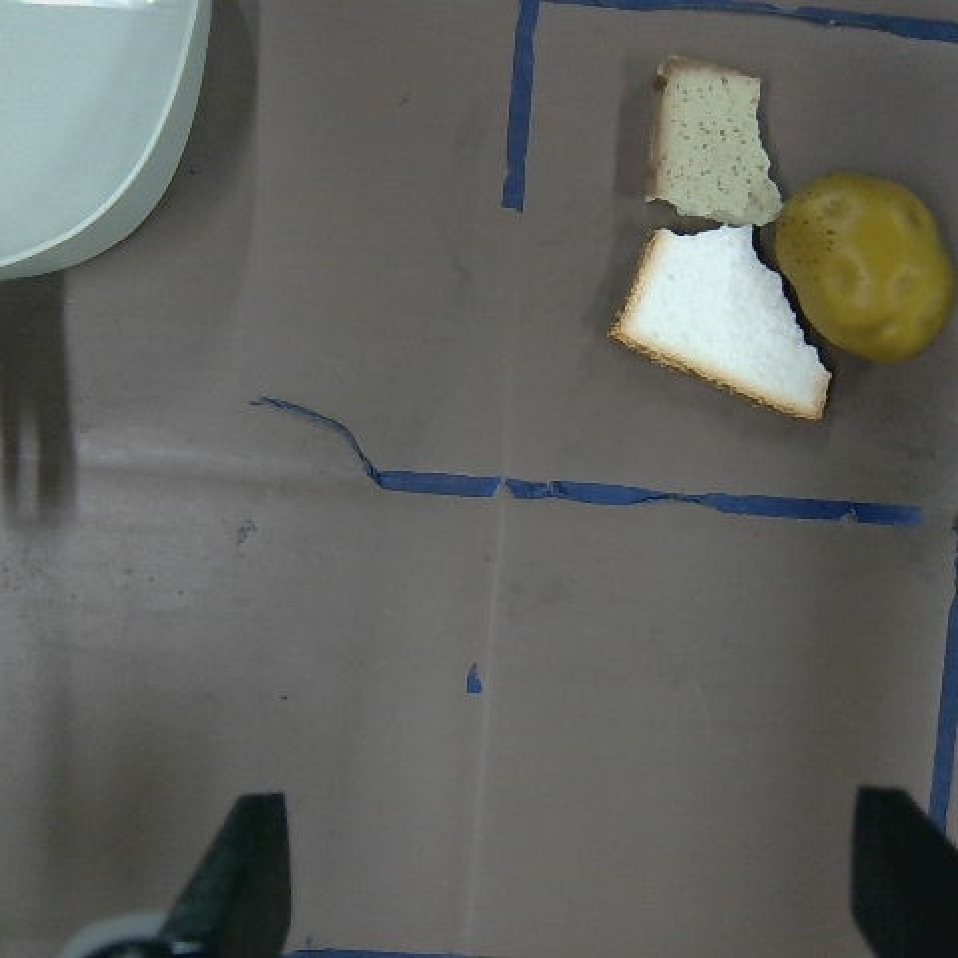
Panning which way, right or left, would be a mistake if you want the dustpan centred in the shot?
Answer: Right.
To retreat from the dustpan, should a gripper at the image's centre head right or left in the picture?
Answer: Right.
